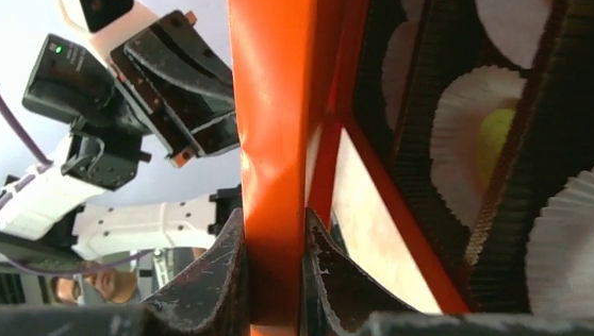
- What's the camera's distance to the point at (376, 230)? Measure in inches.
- Depth: 17.8 in.
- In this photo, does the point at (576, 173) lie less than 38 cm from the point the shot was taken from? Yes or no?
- yes
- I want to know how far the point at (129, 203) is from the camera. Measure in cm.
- Depth: 96.3 cm.
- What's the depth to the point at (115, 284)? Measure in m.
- The point at (115, 284) sits about 0.812 m away.
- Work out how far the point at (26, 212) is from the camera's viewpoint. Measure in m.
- About 0.534 m from the camera.
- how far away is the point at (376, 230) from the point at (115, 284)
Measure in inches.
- Looks like 21.9 in.
